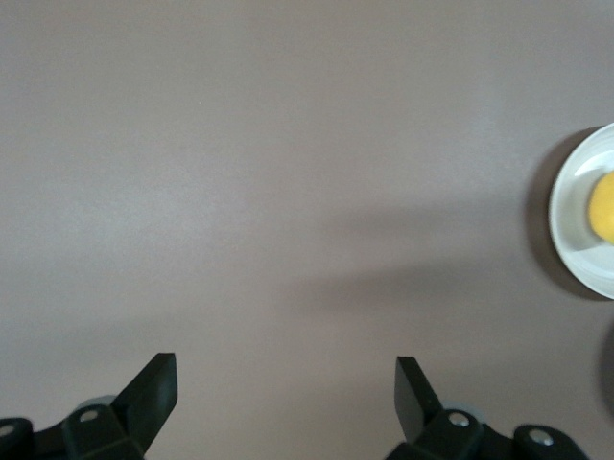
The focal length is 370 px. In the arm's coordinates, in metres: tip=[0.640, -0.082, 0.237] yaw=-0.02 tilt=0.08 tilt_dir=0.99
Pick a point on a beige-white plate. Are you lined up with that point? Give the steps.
Beige-white plate: at (573, 214)
Spot straight below the gripper: (291, 287)
Offset right in the image ≈ 0.311 m
Offset up in the image ≈ 0.073 m
Image right, in the arm's axes = (cos(yaw), sin(yaw)) = (cos(-0.02), sin(-0.02)) = (1.000, -0.020)
Image up, in the arm's axes = (-sin(yaw), cos(yaw)) = (0.020, 1.000)
Move = offset right × image right + offset up × image up = 0.311 × (1.000, -0.020) + 0.073 × (0.020, 1.000) = (0.312, 0.067) m
Target = tip + move = (0.640, -0.082) + (0.312, 0.067) = (0.952, -0.015) m
Distance to move = √(0.312² + 0.067²) = 0.319 m
Lined up (within 0.02 m)? 0.319 ≥ 0.02, so no
